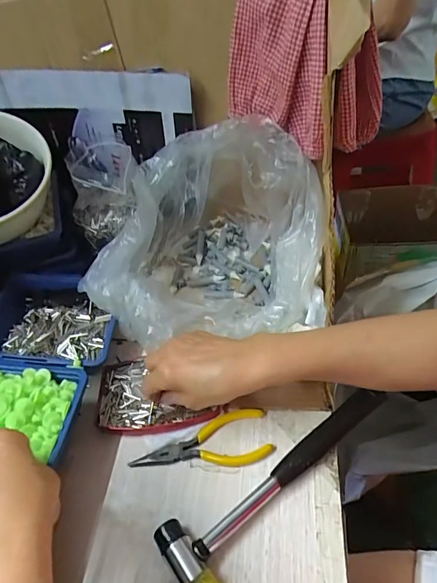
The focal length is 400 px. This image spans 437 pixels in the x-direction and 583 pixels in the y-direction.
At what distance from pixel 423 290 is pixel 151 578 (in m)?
0.460

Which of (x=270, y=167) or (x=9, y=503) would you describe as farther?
(x=270, y=167)

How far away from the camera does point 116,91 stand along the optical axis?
0.465 meters

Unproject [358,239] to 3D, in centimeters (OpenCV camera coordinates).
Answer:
(40.2, -14.8, 114.7)

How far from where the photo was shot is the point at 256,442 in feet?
1.202

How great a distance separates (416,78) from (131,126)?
0.852 m

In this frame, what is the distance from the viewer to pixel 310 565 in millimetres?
296

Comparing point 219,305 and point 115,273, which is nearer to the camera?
point 115,273

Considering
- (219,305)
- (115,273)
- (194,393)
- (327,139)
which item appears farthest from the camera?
(219,305)

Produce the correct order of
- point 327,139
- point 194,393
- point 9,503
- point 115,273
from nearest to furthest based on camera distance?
point 9,503
point 194,393
point 327,139
point 115,273

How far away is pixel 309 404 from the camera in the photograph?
1.257 feet

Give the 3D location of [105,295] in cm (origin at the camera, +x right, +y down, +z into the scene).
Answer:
(-11.4, 0.4, 40.2)

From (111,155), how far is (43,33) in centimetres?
14.8

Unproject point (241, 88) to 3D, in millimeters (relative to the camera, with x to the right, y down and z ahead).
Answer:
(25, -220, 432)

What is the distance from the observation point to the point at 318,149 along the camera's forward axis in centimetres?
39.3

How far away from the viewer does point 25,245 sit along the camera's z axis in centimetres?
45.0

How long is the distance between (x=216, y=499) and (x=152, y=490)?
2.26 inches

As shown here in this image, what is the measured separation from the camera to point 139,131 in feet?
1.654

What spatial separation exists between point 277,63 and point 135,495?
0.425 meters

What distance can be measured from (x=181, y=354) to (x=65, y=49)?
385mm

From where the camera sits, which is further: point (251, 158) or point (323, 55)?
point (251, 158)

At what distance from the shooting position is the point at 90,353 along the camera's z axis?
1.395 feet

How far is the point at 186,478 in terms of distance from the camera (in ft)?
1.162
